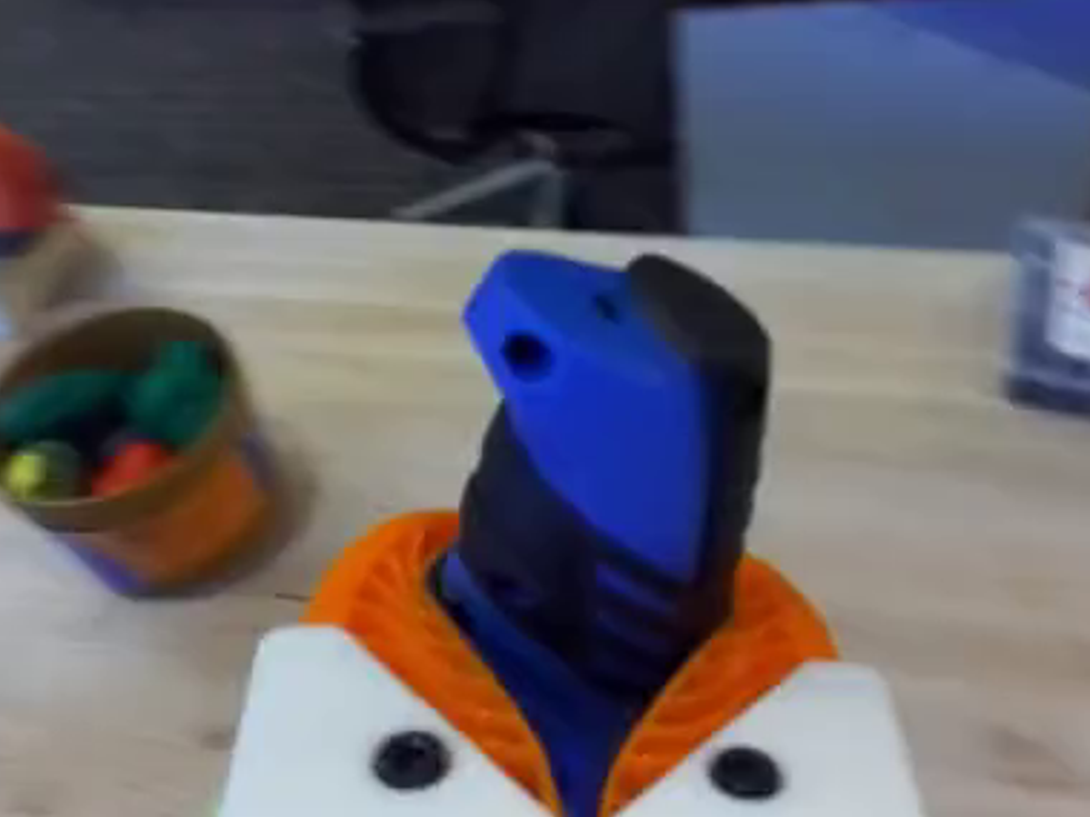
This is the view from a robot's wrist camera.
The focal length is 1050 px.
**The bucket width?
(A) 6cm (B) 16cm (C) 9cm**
(B)

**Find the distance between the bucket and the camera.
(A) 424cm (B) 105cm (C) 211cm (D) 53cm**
(D)

